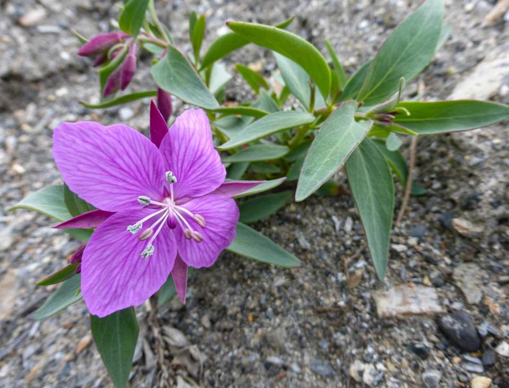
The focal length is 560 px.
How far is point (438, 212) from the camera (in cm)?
17.4
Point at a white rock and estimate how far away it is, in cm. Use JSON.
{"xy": [406, 301], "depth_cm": 16.1}
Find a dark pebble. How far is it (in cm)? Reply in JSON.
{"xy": [460, 330], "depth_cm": 15.3}
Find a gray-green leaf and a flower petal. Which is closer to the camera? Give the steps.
Gray-green leaf: at (373, 199), depth ≈ 15.2 cm
Flower petal: at (108, 164), depth ≈ 12.5 cm
Comparison: 12.5 < 15.2
Closer: flower petal
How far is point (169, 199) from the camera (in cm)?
13.6
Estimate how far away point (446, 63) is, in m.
0.199
